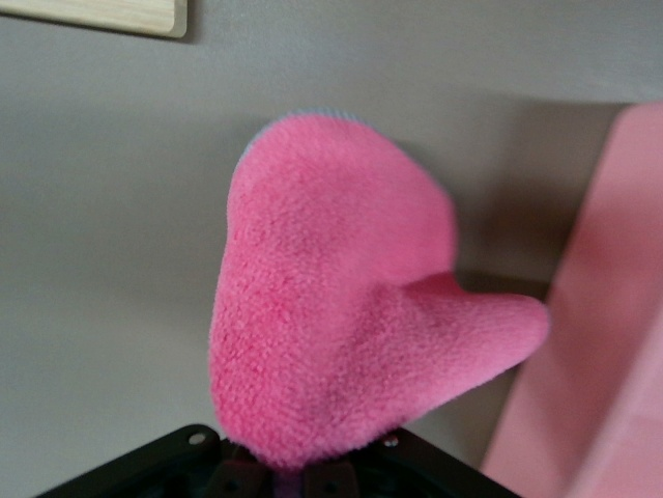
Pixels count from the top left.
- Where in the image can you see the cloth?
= x=342, y=301
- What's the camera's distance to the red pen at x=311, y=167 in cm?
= no red pen in view
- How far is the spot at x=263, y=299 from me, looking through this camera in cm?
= 11.8
